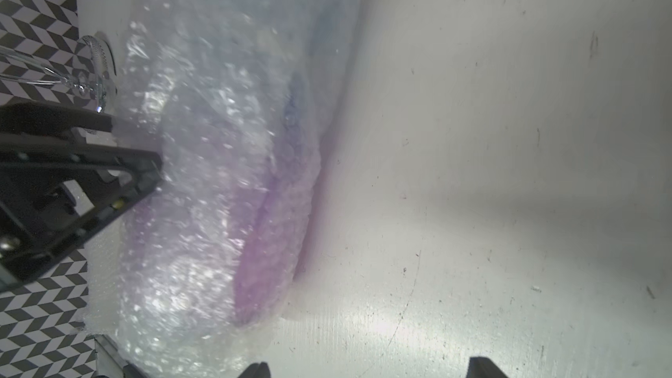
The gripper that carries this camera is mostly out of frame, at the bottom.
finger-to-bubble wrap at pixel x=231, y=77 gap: 13.6 cm
